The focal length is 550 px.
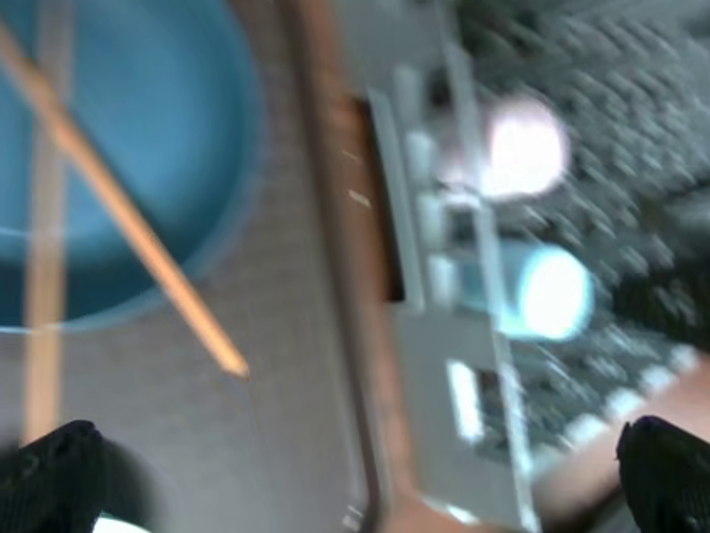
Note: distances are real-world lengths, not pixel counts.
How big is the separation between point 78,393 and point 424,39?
273 millimetres

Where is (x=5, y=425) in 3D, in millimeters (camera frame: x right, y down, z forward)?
(-171, 78, 270)

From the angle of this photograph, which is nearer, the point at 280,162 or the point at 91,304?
the point at 91,304

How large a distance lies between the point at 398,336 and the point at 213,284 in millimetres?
140

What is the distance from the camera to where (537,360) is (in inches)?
17.56

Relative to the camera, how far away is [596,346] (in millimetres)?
522

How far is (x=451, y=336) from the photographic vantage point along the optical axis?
1.163 feet

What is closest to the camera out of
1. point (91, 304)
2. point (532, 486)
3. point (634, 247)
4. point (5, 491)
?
point (5, 491)

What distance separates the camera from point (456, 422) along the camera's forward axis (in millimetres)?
369

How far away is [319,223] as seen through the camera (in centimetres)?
36.7

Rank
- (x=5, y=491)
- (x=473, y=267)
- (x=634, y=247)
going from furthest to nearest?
1. (x=634, y=247)
2. (x=473, y=267)
3. (x=5, y=491)

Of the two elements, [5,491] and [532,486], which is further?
[532,486]

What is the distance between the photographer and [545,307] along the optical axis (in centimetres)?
34.5

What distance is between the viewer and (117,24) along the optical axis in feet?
0.946

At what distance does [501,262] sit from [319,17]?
20.5cm

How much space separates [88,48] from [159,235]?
10.5cm

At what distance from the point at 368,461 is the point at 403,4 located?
0.983 feet

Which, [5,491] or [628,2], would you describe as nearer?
[5,491]

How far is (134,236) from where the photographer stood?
0.833 ft

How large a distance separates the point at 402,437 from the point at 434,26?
0.936ft

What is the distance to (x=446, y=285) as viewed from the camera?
1.159 feet

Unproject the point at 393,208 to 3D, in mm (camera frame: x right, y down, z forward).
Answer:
(26, -39, 368)

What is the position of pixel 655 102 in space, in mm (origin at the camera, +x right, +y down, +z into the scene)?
(318, -174, 570)
